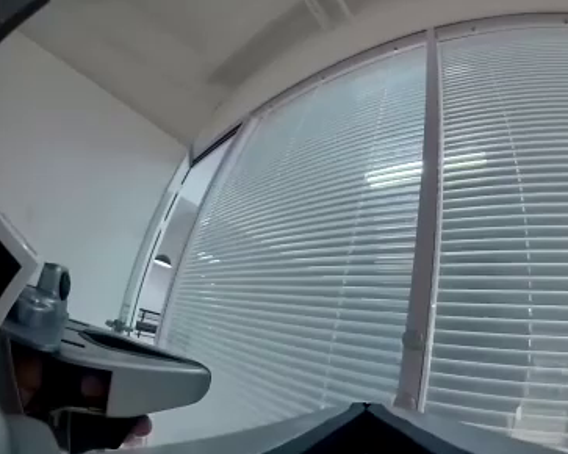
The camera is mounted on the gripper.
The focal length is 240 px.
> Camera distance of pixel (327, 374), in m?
approximately 0.376m
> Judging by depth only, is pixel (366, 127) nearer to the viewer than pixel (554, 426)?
no
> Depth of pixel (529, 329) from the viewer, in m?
approximately 0.182m
